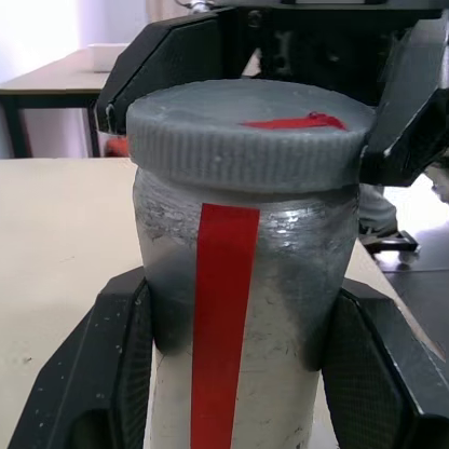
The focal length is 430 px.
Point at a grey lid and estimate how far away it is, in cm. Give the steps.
Location: (190, 136)
Opposite edges: (127, 124), (363, 144)
Span in pixels = √((363 − 127)² + (144 − 124)²) = 237 px
True span ≈ 3.8 cm
Distance = focal length × true span ÷ span in pixels = 430 × 3.8 ÷ 237 = 6.9 cm
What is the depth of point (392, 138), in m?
0.06
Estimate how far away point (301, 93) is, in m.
0.09
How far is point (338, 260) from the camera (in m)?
0.08
